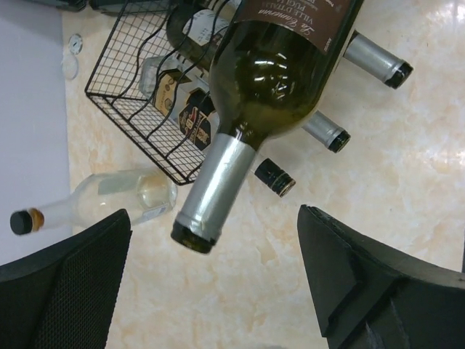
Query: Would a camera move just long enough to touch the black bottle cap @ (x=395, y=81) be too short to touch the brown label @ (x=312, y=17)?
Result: No.
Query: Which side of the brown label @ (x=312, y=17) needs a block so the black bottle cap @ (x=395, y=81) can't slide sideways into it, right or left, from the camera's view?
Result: Right.
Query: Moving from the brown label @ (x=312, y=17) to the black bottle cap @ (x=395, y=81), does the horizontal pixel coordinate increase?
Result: Yes.
